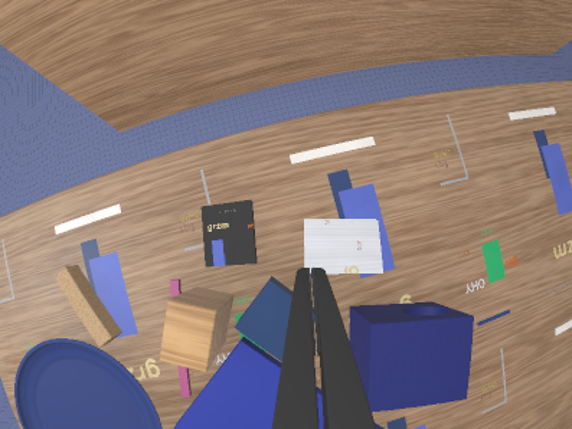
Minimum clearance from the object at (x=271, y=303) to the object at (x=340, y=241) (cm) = 2
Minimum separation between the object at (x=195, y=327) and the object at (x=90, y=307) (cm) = 7
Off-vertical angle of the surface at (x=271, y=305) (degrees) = 90
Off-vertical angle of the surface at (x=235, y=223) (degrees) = 73
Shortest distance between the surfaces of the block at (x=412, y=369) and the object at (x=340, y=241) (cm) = 3
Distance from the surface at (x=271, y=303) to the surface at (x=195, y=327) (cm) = 7
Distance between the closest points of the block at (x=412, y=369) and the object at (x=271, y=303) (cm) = 3
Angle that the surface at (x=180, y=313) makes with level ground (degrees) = 1
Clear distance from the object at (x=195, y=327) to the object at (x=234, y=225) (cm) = 2
